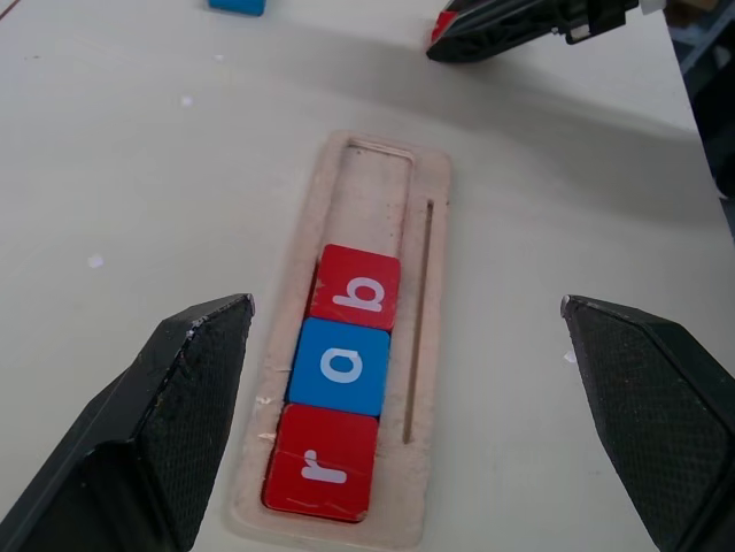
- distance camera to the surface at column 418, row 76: 0.24 metres
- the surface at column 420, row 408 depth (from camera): 0.15 metres
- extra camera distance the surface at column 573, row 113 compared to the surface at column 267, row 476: 0.12 metres
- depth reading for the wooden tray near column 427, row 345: 0.16 metres
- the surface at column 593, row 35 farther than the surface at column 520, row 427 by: 0.07 metres
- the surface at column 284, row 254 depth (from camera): 0.18 metres
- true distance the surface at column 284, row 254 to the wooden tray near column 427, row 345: 0.07 metres
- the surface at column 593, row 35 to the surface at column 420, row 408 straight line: 0.20 metres
